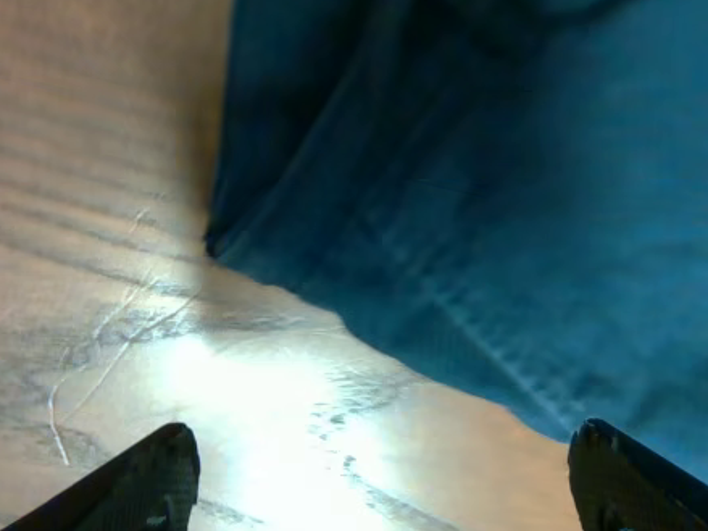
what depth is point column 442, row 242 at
About 0.146m.
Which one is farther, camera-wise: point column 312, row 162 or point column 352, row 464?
Point column 352, row 464.
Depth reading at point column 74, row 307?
About 0.148m.
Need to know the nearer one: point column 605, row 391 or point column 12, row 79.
Point column 12, row 79.
